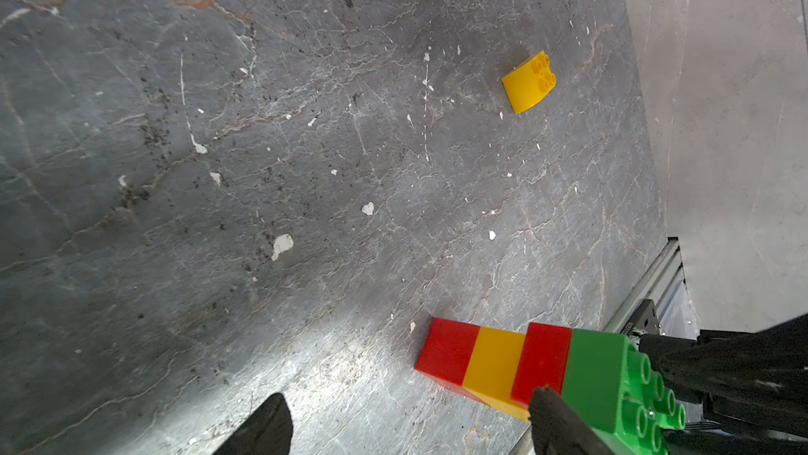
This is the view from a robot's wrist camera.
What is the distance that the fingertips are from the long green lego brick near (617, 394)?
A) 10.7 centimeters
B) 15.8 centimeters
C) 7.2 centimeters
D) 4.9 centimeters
C
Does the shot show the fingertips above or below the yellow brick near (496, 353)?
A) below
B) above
A
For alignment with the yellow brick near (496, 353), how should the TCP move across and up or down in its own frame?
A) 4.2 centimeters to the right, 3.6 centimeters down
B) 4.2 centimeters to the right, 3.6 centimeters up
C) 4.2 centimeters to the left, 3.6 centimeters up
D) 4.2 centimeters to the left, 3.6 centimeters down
A
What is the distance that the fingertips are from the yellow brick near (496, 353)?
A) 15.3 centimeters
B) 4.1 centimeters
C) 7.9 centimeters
C
